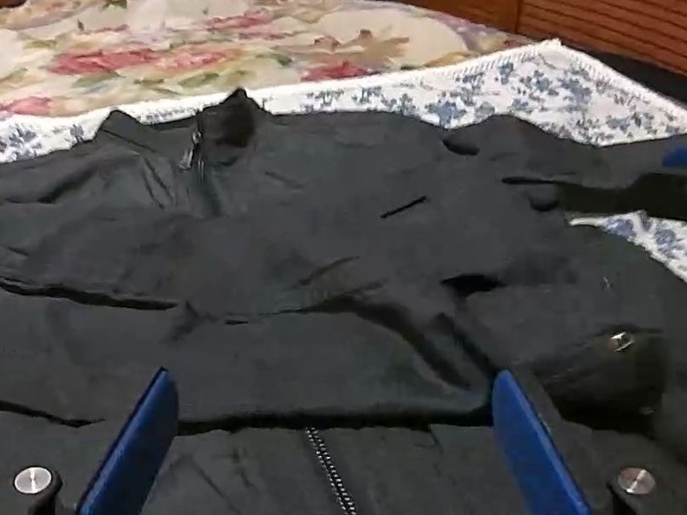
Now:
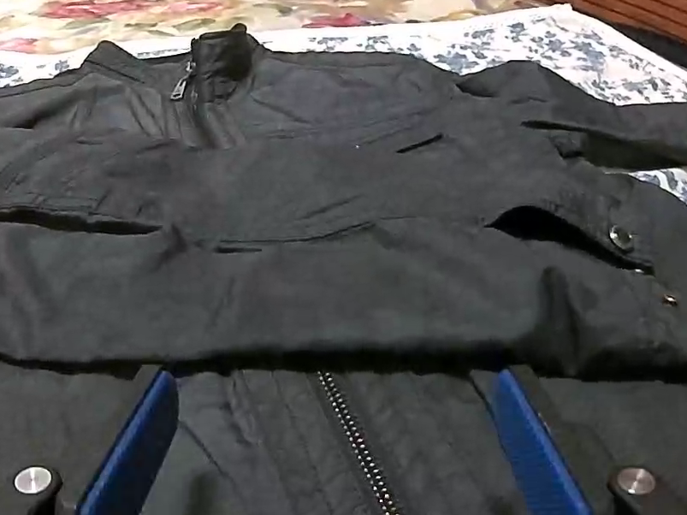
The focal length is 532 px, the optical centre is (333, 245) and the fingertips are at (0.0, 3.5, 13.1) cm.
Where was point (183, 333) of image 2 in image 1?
[200, 397]
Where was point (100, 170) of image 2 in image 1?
[121, 247]
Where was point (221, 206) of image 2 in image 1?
[228, 278]
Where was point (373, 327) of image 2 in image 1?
[356, 388]
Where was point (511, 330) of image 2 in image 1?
[475, 385]
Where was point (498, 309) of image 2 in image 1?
[465, 367]
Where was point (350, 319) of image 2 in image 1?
[338, 382]
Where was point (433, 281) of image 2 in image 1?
[411, 343]
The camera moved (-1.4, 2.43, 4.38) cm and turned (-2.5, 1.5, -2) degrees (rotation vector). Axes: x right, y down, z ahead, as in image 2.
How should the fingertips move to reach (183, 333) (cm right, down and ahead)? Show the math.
In image 1: (200, 397)
Lens distortion: too large to triangulate
Depth by eye ≈ 18.8 cm
Right of the camera ≈ -5.5 cm
Down from the camera ≈ 3.2 cm
From the fingertips = (right, down, depth) − fingertips = (-5.5, 3.2, 18.8) − (0.0, 3.5, 13.1) = (-5.5, -0.3, 5.7) cm
Would the fingertips close on that exact spot? no
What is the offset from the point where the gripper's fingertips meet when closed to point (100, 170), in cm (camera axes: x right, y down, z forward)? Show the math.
In image 1: (121, 247)
Lens distortion: too large to triangulate
Depth by eye ≈ 27.1 cm
Right of the camera ≈ -12.9 cm
Down from the camera ≈ -4.1 cm
From the fingertips = (right, down, depth) − fingertips = (-12.9, -4.1, 27.1) − (0.0, 3.5, 13.1) = (-12.9, -7.6, 14.0) cm
Would the fingertips close on that exact spot? no
